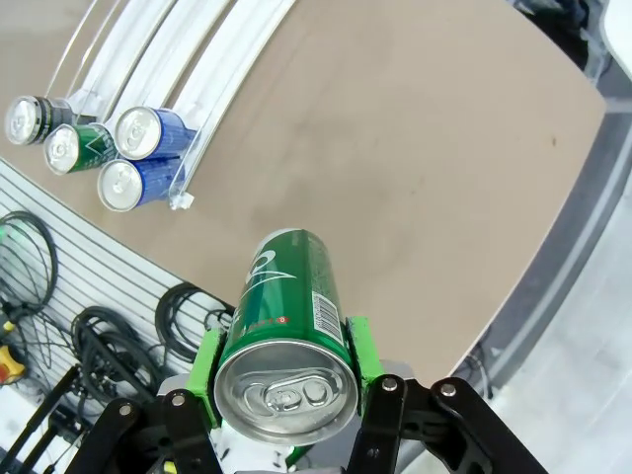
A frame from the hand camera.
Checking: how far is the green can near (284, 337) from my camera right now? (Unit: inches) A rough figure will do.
roughly 4 inches
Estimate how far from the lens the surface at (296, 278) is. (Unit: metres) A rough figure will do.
roughly 0.15 metres
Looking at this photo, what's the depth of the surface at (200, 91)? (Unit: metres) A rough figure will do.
roughly 0.41 metres
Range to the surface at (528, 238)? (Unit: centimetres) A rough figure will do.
roughly 48 centimetres
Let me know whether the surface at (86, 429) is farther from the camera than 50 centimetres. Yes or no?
yes
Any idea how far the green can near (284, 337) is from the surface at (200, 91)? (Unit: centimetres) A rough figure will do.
roughly 40 centimetres
